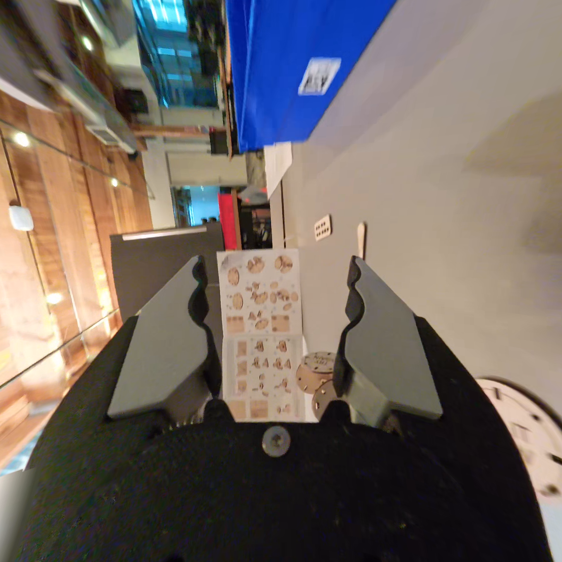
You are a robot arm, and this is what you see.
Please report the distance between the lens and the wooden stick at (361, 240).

0.8 feet

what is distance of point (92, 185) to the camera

15.3 feet

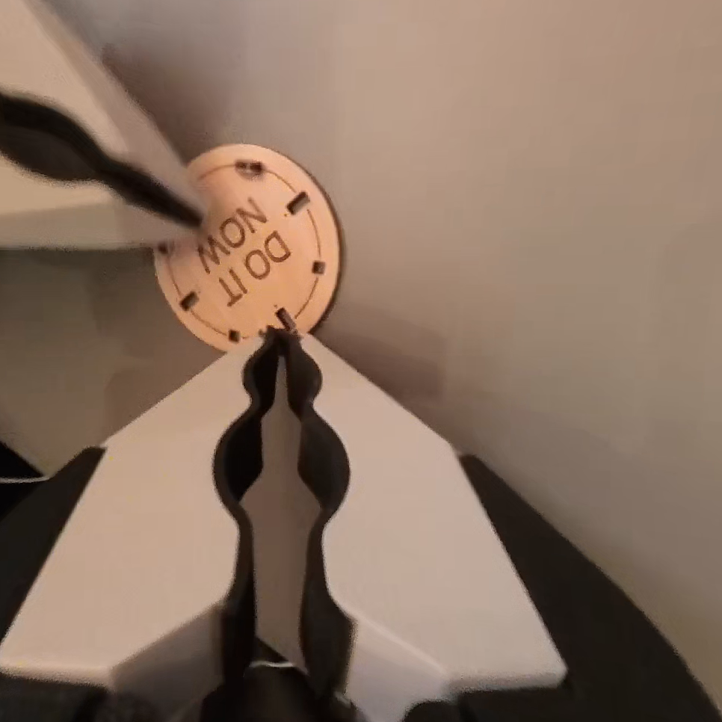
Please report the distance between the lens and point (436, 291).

0.5 feet

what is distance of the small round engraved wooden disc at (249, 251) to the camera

0.5 feet

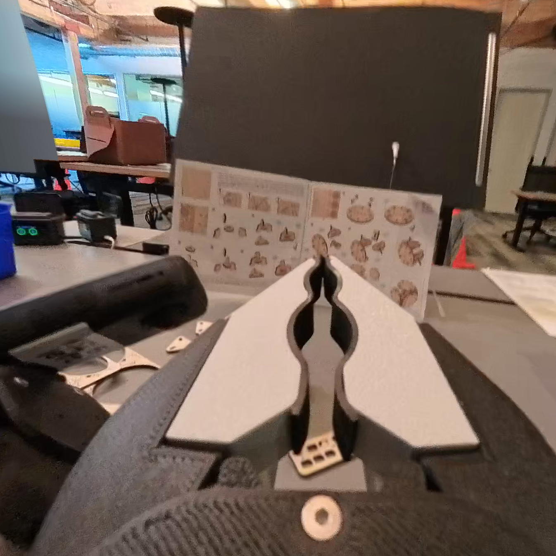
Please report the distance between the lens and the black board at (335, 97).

1.6 feet

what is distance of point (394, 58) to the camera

1.5 feet

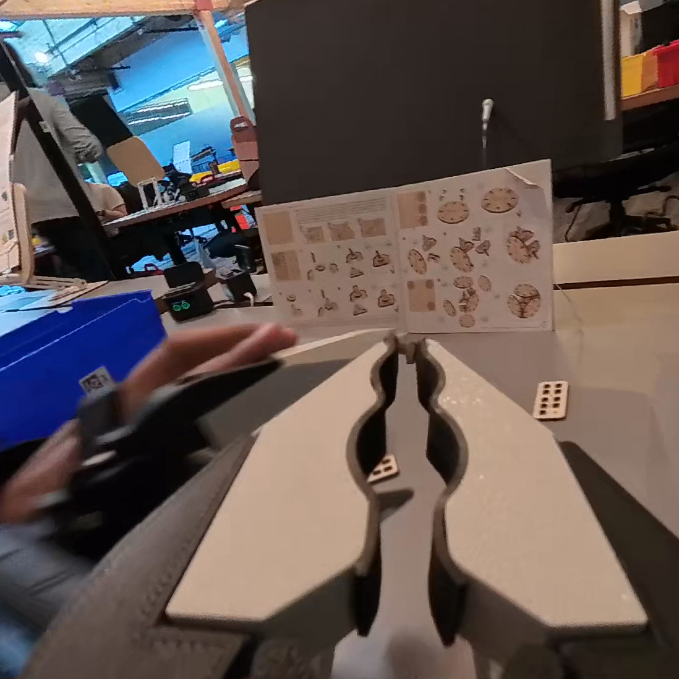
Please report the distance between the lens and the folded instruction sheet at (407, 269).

1.9 feet

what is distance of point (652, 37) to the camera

6.9 feet

